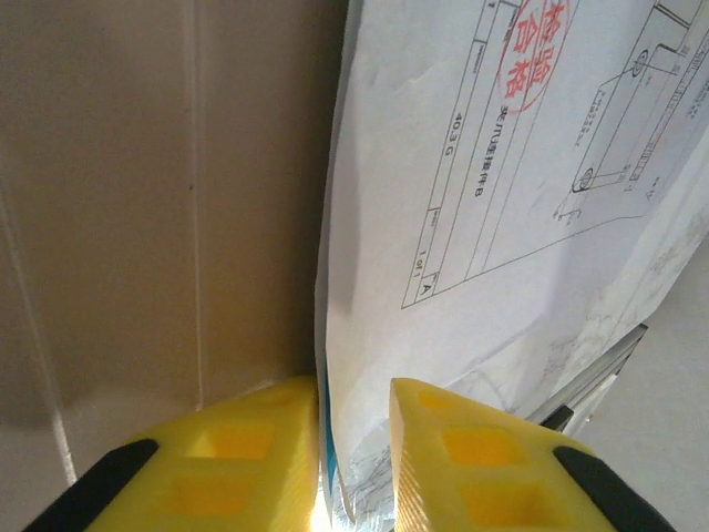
Let me know whether the point at (140, 89) is farther from the camera than 6 cm.
Answer:
no
Guess how far the cyan sheet @ (328, 474) is from the lens.
Answer:
10.2 cm
how far apart the point at (350, 478) and the cyan sheet @ (328, 474)
Answer:
4.8 cm
Depth to the point at (120, 510), please.
Answer:
5.0 cm
How far is the point at (132, 129) to the point at (275, 374)?
Answer:
5.7 cm
What is the depth value of the point at (132, 129)?
Answer:
5.0 cm
Which of the point at (418, 176) and the point at (350, 478) is at the greater distance from the camera?
Answer:
the point at (350, 478)
i need the depth for the point at (627, 456)
Answer:
58.5 cm
